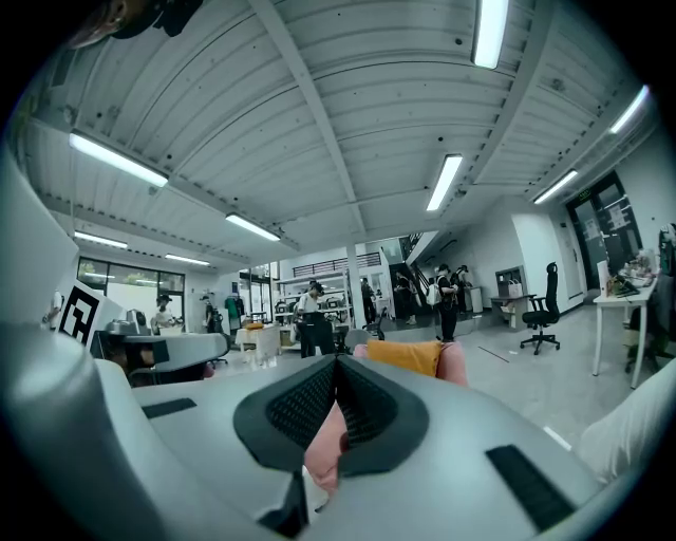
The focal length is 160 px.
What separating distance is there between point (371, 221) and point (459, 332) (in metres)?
3.342

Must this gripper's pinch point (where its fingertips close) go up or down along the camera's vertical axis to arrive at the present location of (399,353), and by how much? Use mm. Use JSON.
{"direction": "down", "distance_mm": 348}

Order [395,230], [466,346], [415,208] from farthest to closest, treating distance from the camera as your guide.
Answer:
[395,230]
[415,208]
[466,346]

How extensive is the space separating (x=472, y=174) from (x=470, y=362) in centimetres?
287.5

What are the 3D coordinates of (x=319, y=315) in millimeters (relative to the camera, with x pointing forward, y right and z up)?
(2008, -236, -526)

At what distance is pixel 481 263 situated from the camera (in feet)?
11.482

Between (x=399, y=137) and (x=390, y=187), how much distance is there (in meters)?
0.932

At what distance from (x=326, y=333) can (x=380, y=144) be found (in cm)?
245.4

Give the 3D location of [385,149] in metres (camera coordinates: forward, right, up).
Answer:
(1.599, 0.569, 1.512)

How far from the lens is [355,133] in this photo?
1.380 metres

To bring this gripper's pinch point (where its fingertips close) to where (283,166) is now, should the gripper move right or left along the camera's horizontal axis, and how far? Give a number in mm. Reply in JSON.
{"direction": "left", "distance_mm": 669}

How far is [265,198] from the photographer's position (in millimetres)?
2252

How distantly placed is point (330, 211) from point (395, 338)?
3.207 metres

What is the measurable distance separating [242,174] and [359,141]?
59.53 inches

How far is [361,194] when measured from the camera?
2.502 metres

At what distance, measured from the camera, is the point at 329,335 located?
81.78 inches

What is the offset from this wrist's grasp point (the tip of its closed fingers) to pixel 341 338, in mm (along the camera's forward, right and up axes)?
(2356, 68, -979)

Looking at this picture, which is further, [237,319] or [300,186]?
[237,319]

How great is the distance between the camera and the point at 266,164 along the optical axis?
5.337 ft

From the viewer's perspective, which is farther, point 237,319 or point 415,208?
point 237,319

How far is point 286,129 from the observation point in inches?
48.65

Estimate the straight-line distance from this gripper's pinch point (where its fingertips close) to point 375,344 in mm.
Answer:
831

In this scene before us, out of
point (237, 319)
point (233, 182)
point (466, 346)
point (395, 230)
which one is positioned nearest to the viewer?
point (233, 182)

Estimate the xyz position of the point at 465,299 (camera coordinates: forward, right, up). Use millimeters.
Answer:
(4020, 3821, -751)

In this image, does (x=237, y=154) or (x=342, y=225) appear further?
(x=342, y=225)

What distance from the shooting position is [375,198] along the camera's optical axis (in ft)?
7.763

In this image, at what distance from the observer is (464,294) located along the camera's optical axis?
4042 millimetres
